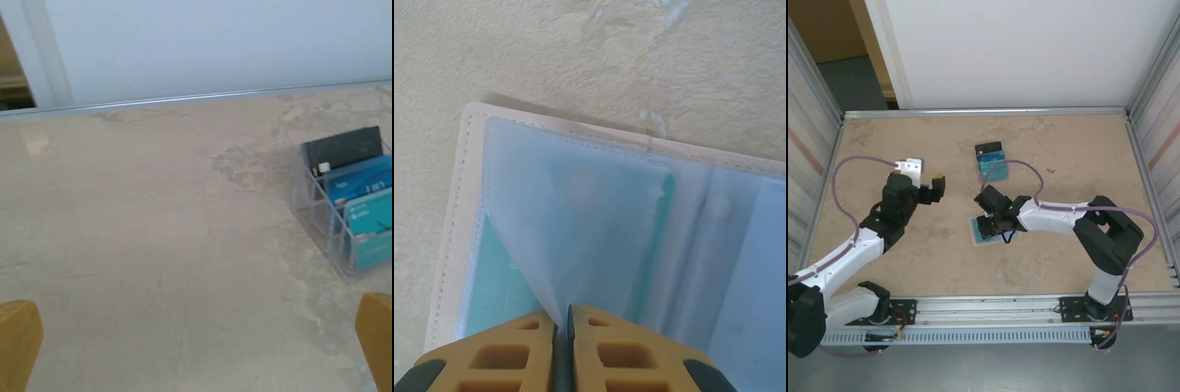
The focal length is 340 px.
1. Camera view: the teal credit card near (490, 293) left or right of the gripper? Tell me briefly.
Looks like left.
